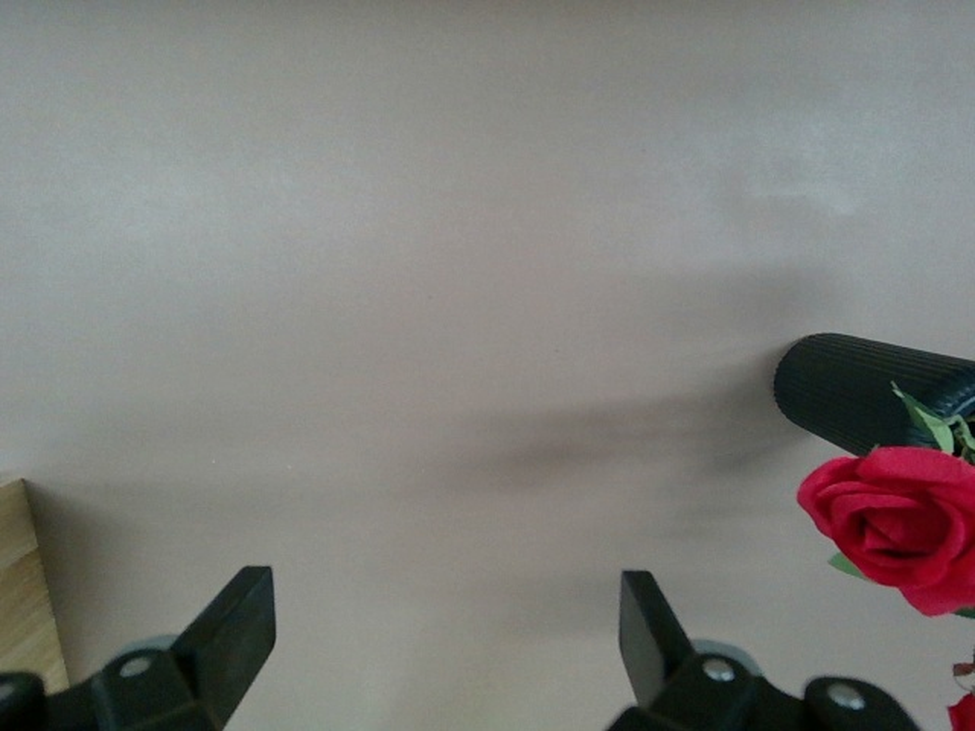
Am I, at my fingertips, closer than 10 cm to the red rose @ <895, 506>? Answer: no
